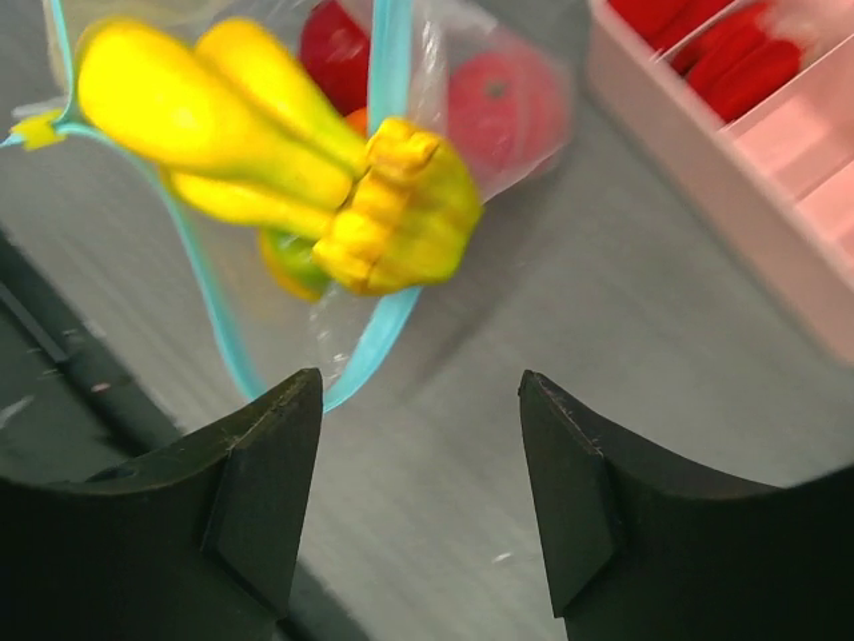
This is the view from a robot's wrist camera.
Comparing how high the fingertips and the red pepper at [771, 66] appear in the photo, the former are lower.
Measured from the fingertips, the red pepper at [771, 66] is 30.6 cm away.
